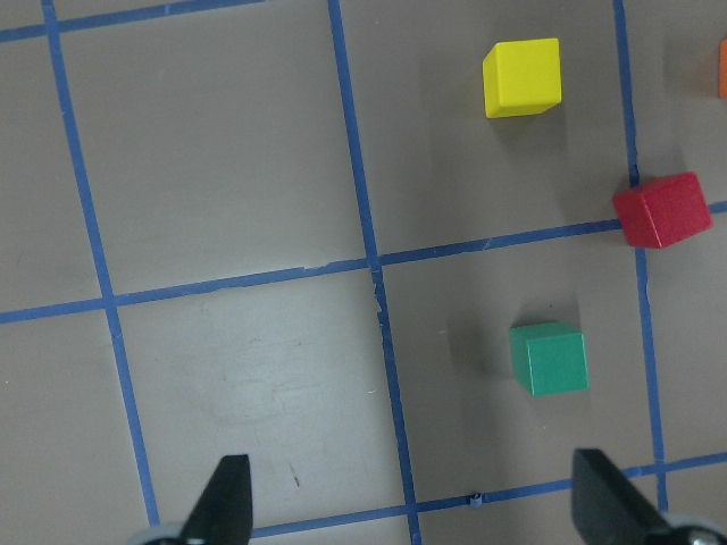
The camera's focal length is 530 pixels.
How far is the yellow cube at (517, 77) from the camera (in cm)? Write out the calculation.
Physical size ~ 6.0 cm
Edge pixels: (484, 80), (560, 75)
Size in pixels = sqrt((560 - 484)**2 + (80 - 75)**2) = 76 px
Depth = focal length * physical size / size in pixels = 530 * 6.0 / 76 = 41.8 cm
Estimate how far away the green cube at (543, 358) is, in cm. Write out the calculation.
Physical size ~ 6.1 cm
Edge pixels: (514, 363), (585, 353)
Size in pixels = sqrt((585 - 514)**2 + (363 - 353)**2) = 72 px
Depth = focal length * physical size / size in pixels = 530 * 6.1 / 72 = 44.9 cm
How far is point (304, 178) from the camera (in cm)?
46.5
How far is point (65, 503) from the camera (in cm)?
49.1
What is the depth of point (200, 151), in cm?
46.0
